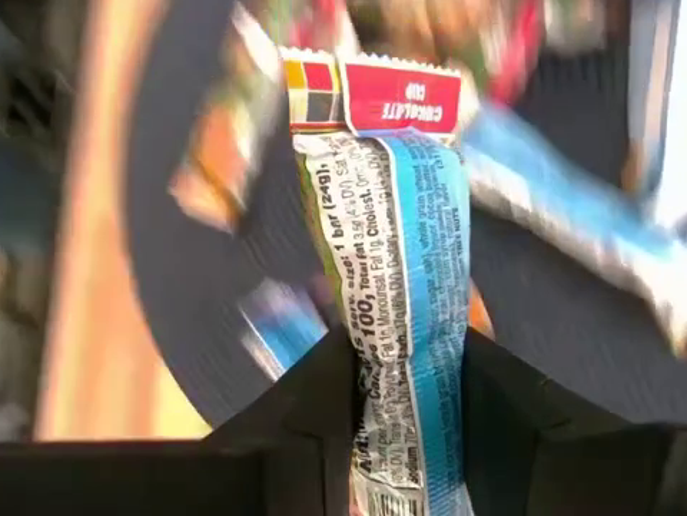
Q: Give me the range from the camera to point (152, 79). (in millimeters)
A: Looks like 297 mm.
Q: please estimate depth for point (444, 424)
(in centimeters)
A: The camera is 8.6 cm from point (444, 424).
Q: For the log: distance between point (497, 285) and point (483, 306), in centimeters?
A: roughly 1.0 cm
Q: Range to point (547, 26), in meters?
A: Approximately 0.188 m.
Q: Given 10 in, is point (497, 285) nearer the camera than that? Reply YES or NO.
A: YES
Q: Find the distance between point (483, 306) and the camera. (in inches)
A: Point (483, 306) sits about 7.6 in away.
